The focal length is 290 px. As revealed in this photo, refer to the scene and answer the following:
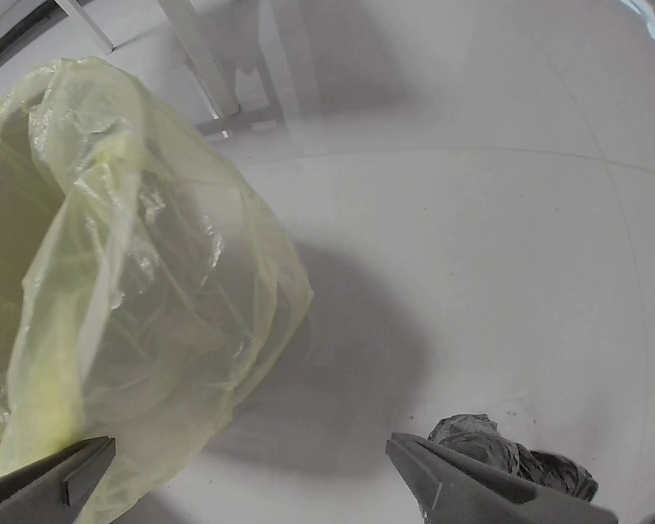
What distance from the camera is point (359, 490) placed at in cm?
24.2

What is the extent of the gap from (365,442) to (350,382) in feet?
0.20

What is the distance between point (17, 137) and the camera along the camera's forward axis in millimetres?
101

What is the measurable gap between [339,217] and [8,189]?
0.977 ft

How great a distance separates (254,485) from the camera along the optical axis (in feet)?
0.81

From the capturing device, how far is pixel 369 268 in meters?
0.31

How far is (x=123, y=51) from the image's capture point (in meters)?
0.50

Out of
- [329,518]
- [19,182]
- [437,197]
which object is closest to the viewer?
[19,182]

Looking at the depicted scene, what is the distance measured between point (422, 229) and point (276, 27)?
17.24 inches

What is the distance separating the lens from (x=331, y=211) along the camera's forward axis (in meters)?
0.33

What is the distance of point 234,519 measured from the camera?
23.2cm

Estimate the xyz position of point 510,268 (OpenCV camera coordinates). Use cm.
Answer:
(19.4, 0.3, 30.0)

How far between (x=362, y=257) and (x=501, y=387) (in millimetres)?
192

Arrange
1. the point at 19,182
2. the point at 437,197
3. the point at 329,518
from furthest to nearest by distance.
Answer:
the point at 437,197, the point at 329,518, the point at 19,182

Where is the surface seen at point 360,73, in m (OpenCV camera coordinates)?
(0.058, -0.265, 0.393)

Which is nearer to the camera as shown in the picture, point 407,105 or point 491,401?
point 491,401

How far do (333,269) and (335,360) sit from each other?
9.2cm

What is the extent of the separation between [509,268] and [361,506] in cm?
28.1

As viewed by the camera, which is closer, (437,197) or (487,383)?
(487,383)

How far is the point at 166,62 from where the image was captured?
0.46 meters

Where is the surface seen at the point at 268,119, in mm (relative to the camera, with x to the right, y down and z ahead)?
(-71, -194, 377)

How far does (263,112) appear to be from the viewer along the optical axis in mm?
383

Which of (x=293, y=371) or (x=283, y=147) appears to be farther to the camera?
(x=283, y=147)
